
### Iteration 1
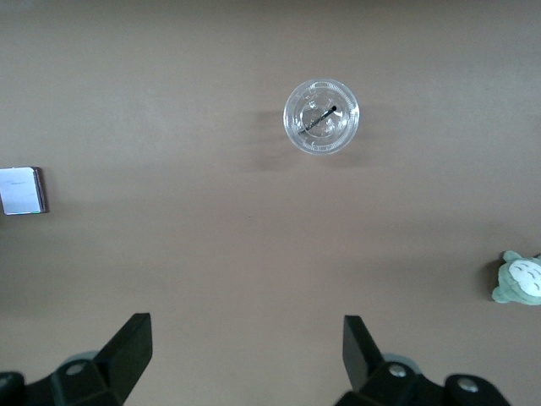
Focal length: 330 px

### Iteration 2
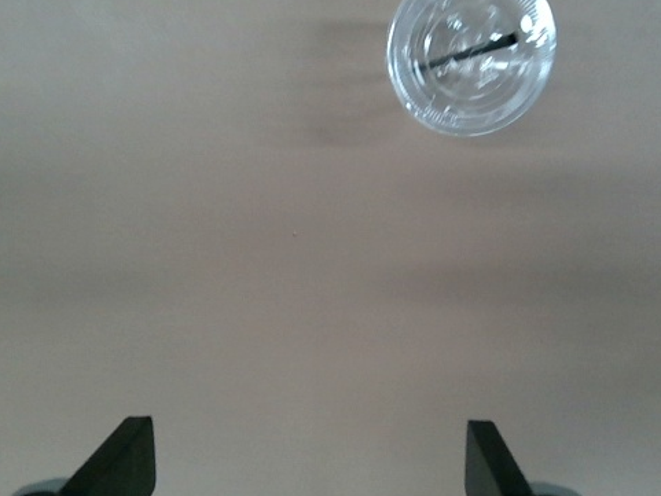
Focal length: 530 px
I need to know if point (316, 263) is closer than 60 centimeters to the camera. Yep.
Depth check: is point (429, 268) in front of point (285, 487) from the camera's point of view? Yep.
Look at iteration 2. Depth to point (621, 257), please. 48.7 centimeters.
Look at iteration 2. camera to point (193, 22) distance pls 43.6 centimeters.
